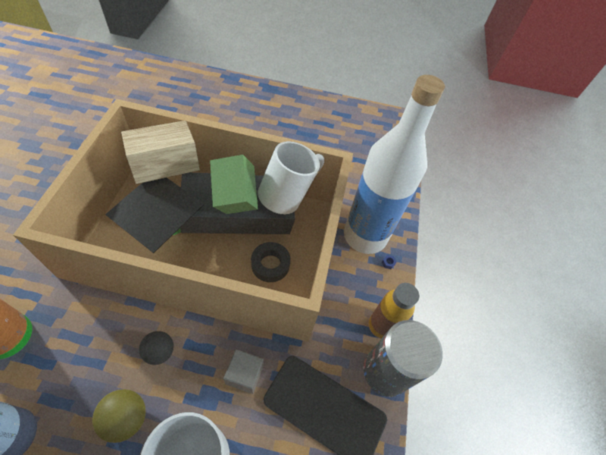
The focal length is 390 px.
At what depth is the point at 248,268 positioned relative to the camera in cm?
60.2

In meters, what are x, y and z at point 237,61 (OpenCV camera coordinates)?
(-0.330, -0.837, 1.956)

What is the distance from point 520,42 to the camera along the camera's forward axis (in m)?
1.871

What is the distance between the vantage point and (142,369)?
51.2 cm

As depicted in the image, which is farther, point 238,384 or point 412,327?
point 238,384

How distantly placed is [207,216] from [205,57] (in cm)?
166.6

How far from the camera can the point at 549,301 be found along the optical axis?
1.381 meters

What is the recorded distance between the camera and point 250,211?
0.572m

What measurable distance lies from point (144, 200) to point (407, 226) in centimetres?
42.8

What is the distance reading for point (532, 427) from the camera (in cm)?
115.0

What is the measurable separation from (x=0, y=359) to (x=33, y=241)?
0.558ft

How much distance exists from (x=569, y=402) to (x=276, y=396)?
1.149m

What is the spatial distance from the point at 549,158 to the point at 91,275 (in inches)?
75.88

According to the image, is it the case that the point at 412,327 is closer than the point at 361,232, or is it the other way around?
the point at 412,327

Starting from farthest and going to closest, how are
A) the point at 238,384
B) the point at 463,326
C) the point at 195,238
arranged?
the point at 463,326
the point at 195,238
the point at 238,384

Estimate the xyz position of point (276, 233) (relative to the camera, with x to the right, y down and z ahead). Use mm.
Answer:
(-41, 10, 616)

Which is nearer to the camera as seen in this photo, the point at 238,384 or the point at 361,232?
the point at 238,384

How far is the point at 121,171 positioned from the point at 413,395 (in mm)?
1016

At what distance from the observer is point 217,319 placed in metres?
0.557

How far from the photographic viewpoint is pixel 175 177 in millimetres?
683

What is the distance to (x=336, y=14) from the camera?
227.0 centimetres

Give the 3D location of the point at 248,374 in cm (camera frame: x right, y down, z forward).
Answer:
(-6.9, 18.3, 48.5)

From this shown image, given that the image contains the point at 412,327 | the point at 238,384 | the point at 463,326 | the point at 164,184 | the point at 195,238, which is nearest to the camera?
the point at 412,327
